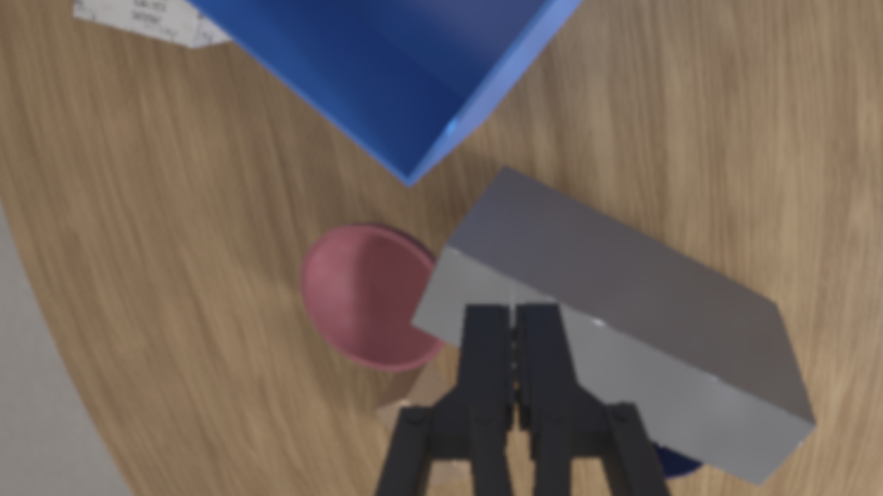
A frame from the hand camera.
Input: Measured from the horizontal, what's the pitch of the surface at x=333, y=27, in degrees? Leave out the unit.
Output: 90
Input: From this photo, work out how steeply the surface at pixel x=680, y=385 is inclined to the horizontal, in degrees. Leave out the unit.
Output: 0
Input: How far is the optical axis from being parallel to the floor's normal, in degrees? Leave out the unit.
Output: 31
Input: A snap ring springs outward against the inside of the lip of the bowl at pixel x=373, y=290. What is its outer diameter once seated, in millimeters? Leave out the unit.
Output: 81
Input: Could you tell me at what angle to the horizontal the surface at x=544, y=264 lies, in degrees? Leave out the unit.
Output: 90
